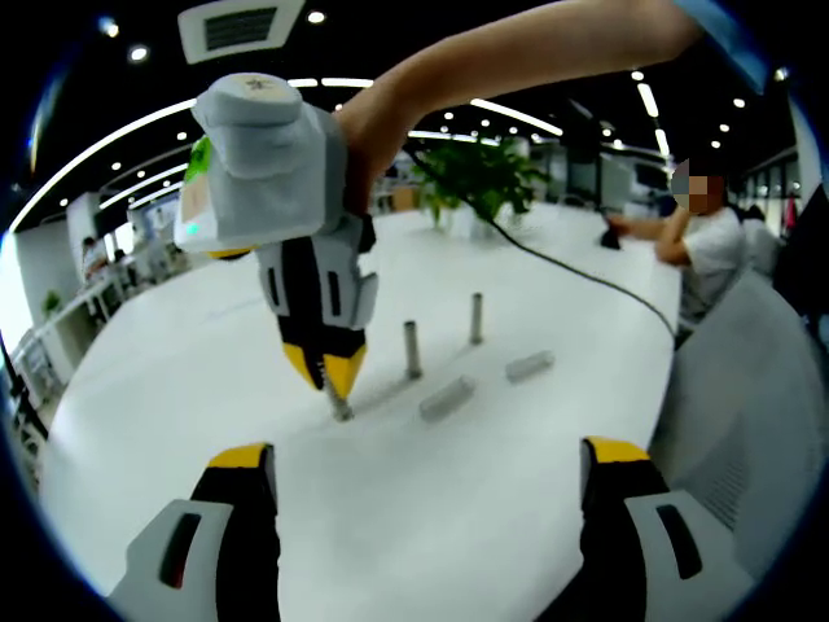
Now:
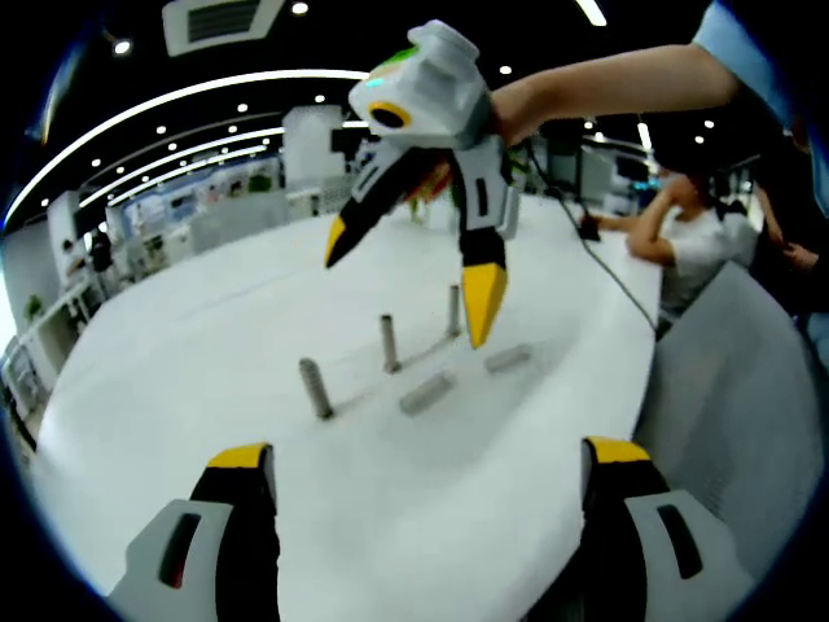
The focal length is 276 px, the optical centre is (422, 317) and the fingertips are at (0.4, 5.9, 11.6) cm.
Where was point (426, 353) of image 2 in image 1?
[448, 359]
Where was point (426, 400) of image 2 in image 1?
[445, 406]
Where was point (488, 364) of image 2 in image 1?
[509, 371]
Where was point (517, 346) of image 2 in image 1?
[539, 353]
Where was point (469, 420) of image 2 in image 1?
[488, 427]
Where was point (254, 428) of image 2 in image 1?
[266, 430]
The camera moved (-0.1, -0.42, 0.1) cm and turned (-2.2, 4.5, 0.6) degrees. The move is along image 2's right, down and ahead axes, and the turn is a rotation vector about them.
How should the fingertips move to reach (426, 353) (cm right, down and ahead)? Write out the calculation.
In image 1: (448, 359)
Lens distortion: small
Without the rotation = (448, 359) rotated by (2.2, -4.5, -0.6) degrees = (427, 348)
Disparity in y = 348 - 353 = -5 px, too small to triangulate
Estimated depth ≈ 28.1 cm
Right of the camera = (x - centre x) * depth / focal length = (426 - 422) * 28.1 / 276 = 0.4 cm
Down from the camera = (y - centre y) * depth / focal length = (353 - 317) * 28.1 / 276 = 3.7 cm
Offset = (right, down, depth) - fingertips = (0.4, 3.7, 28.1) - (0.4, 5.9, 11.6) = (0.0, -2.2, 16.5) cm
Between the fingers? no
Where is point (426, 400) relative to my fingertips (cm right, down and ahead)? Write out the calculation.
In image 1: (445, 406)
Lens distortion: small
Without the rotation = (445, 406) rotated by (2.2, -4.5, -0.6) degrees = (424, 394)
Disparity in y = 394 - 400 = -6 px, too small to triangulate
Estimated depth ≈ 22.4 cm
Right of the camera ≈ 0.3 cm
Down from the camera ≈ 7.0 cm
Offset = (right, down, depth) - fingertips = (0.3, 7.0, 22.4) - (0.4, 5.9, 11.6) = (-0.1, 1.1, 10.8) cm
Between the fingers? no
